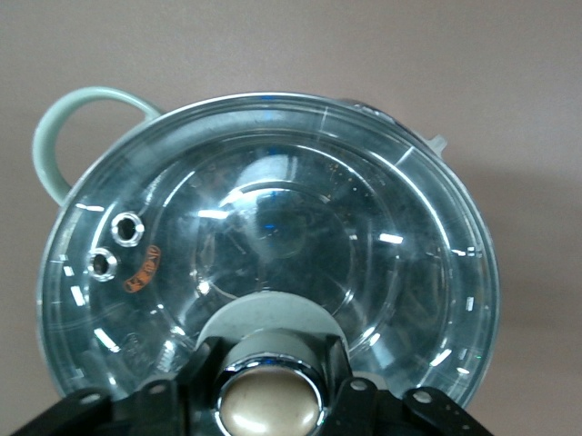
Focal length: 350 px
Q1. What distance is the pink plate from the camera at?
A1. I can't see the pink plate here.

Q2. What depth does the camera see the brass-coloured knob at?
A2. 13.4 cm.

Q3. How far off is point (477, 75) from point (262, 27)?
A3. 18.2 cm.

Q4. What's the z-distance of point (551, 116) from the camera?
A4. 30.3 cm.

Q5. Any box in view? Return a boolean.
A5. False

